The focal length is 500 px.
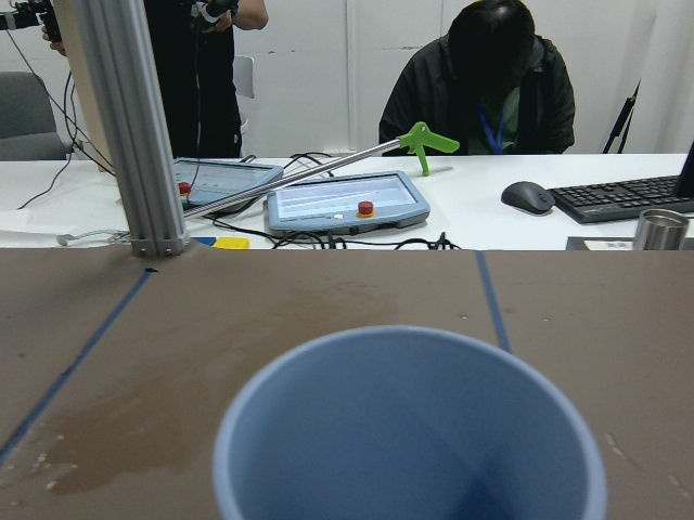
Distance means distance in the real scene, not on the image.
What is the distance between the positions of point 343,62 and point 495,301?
6.790 ft

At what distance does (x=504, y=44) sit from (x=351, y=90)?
1.305m

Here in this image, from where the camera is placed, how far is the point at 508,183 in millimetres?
1093

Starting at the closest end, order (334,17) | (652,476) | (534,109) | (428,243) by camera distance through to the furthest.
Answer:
(652,476), (428,243), (534,109), (334,17)

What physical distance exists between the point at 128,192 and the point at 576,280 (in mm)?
525

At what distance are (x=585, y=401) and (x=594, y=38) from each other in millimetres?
2310

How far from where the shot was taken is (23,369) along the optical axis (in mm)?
459

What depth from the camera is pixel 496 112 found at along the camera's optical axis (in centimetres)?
139.6

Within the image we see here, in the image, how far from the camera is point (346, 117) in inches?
97.39

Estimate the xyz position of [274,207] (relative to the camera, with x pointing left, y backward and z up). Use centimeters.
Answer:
(13.9, -94.7, 9.6)

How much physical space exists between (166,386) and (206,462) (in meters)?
0.097

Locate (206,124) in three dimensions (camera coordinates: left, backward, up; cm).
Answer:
(44.7, -158.1, 42.4)

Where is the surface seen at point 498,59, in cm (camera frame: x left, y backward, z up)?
(-36.3, -121.3, 48.3)

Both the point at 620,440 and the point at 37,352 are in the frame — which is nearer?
the point at 620,440

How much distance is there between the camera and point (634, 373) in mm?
430

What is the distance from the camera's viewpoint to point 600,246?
68.9 centimetres

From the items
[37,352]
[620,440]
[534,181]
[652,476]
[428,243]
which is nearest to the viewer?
[652,476]

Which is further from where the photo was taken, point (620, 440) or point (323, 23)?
point (323, 23)

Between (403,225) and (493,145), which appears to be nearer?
(403,225)

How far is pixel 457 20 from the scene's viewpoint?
4.040 ft

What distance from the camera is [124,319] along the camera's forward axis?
1.724 ft

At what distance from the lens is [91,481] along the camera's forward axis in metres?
0.354

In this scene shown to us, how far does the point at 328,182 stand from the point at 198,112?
2.321 ft
